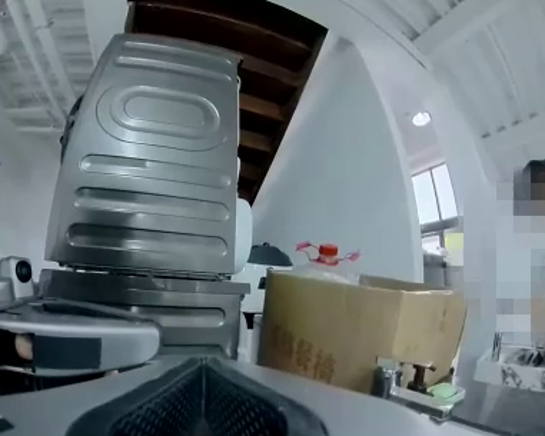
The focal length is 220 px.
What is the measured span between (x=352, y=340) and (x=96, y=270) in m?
0.62

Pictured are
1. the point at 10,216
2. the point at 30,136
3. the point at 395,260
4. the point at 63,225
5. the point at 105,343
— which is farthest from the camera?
the point at 30,136

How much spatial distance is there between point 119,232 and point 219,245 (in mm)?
247

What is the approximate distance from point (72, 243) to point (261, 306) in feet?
3.37

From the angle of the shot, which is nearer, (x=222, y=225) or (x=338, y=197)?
(x=222, y=225)

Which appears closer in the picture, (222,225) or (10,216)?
(222,225)

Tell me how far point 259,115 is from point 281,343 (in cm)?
153.5

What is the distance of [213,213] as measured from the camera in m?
0.54

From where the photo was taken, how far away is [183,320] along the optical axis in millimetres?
433

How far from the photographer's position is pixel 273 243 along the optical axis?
1.75 meters

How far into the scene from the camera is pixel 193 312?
451 millimetres

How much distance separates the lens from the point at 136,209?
438 millimetres

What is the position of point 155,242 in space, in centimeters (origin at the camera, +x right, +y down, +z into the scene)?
(-26.7, 5.2, 44.5)

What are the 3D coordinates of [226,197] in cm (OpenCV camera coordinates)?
(-11.9, -5.5, 57.0)

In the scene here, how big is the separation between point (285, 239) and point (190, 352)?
1.27 metres

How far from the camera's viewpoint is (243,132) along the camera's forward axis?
1723mm

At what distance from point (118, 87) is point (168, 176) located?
329 millimetres

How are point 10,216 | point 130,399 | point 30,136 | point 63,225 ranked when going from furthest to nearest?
1. point 30,136
2. point 10,216
3. point 63,225
4. point 130,399

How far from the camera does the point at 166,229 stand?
46.5 cm

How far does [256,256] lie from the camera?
1.30 metres

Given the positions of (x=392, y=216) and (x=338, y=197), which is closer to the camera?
(x=392, y=216)

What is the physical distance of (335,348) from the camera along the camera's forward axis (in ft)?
1.63

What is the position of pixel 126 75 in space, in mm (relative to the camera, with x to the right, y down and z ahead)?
(-400, -455, 506)
